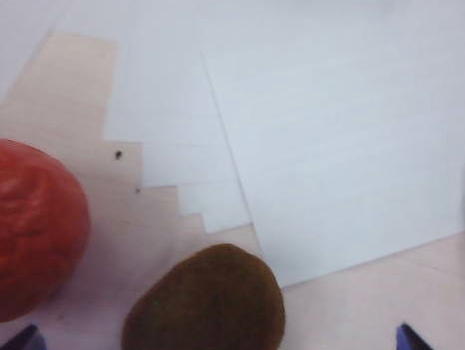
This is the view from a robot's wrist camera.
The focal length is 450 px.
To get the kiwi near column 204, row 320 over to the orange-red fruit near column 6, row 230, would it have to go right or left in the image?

left

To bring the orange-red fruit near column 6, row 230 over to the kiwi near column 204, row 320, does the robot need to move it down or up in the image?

down

